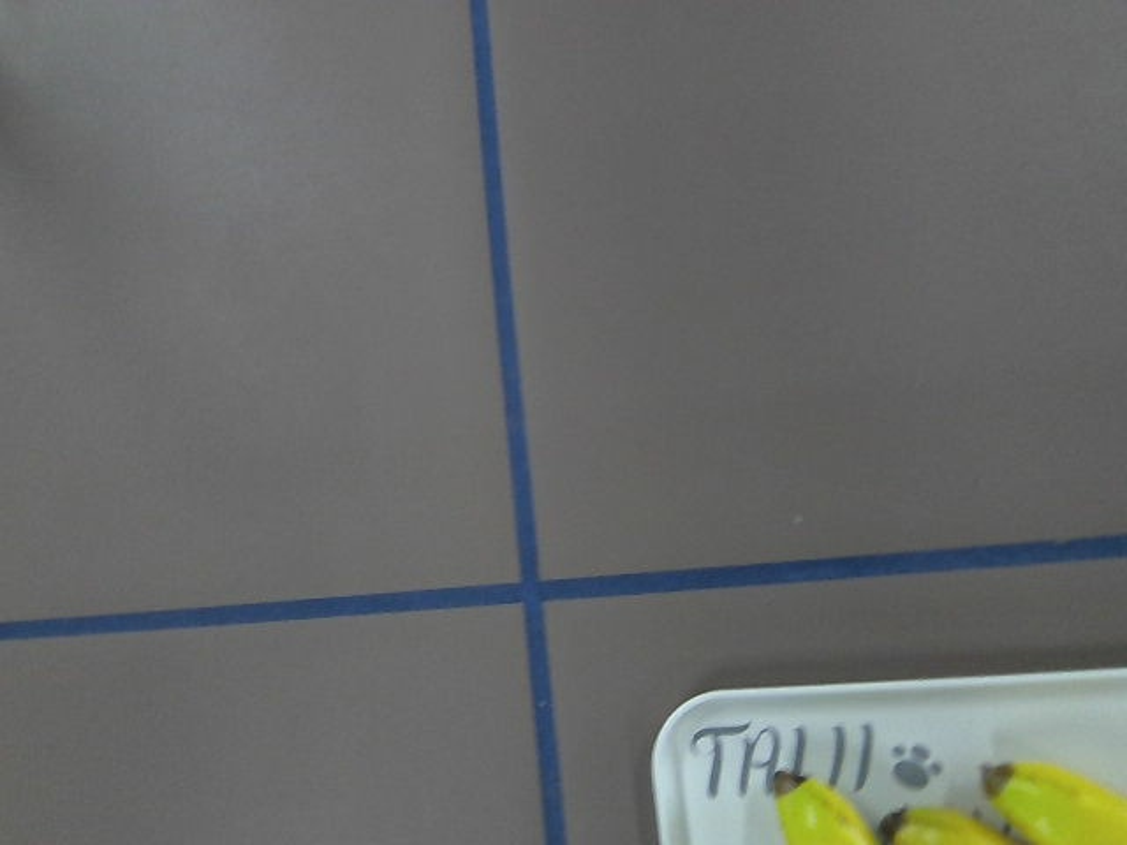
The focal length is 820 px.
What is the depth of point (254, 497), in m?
0.427
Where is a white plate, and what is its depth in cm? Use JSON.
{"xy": [898, 743], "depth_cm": 35.3}
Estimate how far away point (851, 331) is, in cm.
38.3
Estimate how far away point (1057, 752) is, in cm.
34.2
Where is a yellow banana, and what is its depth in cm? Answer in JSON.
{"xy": [1050, 805], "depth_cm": 31.5}
